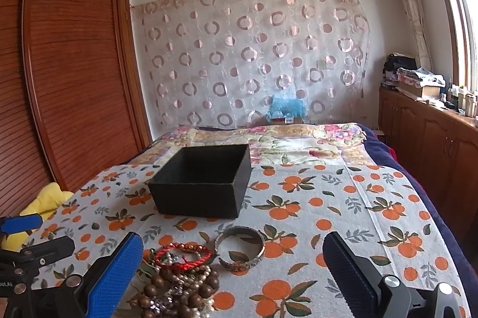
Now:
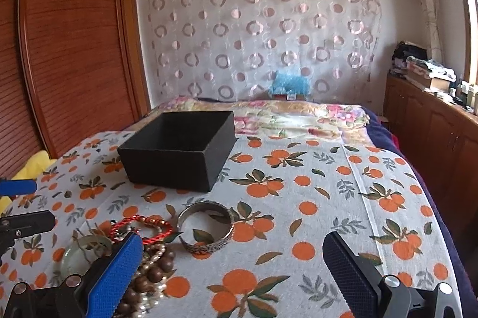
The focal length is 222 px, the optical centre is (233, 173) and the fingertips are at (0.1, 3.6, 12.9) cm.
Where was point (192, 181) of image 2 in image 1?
[221, 210]
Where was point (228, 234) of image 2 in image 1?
[261, 252]
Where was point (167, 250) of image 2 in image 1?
[212, 270]
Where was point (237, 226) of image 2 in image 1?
[267, 245]
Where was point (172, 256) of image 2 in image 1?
[216, 275]
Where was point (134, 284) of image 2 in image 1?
[188, 300]
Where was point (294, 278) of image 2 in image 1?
[321, 282]
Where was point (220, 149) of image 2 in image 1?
[241, 180]
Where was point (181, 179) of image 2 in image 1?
[210, 209]
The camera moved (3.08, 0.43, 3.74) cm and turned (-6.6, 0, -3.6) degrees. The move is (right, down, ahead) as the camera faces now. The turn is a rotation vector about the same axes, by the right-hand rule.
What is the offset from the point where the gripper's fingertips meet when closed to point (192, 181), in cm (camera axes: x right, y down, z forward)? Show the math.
Match in image 1: (221, 210)
Lens distortion: small
Without the rotation = (221, 210) rotated by (6.6, 0, 3.6) degrees = (220, 183)
Parallax in x = 220 - 192 = 28 px
Pixels from centre = 220 - 233 = -13 px
Depth = (focal length * move right - pixels from centre * move ahead) / parallax = (222 * 3.08 - (-13) * 3.74) / 28 = (683.76 - (-48.62)) / 28 = 732.38 / 28 = 26.2 cm
Right of the camera ≈ -5.0 cm
Down from the camera ≈ 1.0 cm
Offset = (right, down, depth) - fingertips = (-5.0, 1.0, 26.2) - (0.1, 3.6, 12.9) = (-5.1, -2.6, 13.3) cm
Between the fingers? no
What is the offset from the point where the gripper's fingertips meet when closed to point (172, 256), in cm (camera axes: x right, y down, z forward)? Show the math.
Match in image 1: (216, 275)
Lens distortion: too large to triangulate
Depth by eye ≈ 17.7 cm
Right of the camera ≈ -5.3 cm
Down from the camera ≈ 7.2 cm
Offset = (right, down, depth) - fingertips = (-5.3, 7.2, 17.7) - (0.1, 3.6, 12.9) = (-5.4, 3.6, 4.8) cm
Between the fingers? no
